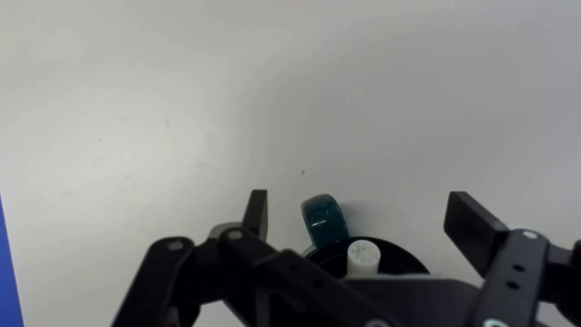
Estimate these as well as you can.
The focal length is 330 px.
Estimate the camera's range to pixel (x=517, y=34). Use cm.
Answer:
Looking through the camera, pixel (x=517, y=34) is about 32.6 cm away.
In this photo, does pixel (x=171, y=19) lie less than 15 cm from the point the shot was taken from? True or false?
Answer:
False
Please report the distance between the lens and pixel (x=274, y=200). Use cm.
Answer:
The camera is separated from pixel (x=274, y=200) by 30.3 cm.
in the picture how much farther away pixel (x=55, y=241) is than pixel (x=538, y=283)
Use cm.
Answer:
The range offset of pixel (x=55, y=241) beyond pixel (x=538, y=283) is 21.4 cm.
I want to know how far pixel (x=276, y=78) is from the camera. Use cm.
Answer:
In this image, the depth of pixel (x=276, y=78) is roughly 32.1 cm.
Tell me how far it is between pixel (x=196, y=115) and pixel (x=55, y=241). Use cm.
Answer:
distance from pixel (x=196, y=115) to pixel (x=55, y=241) is roughly 16.9 cm
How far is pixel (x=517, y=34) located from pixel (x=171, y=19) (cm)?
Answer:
Between pixel (x=517, y=34) and pixel (x=171, y=19), the distance is 34.1 cm.
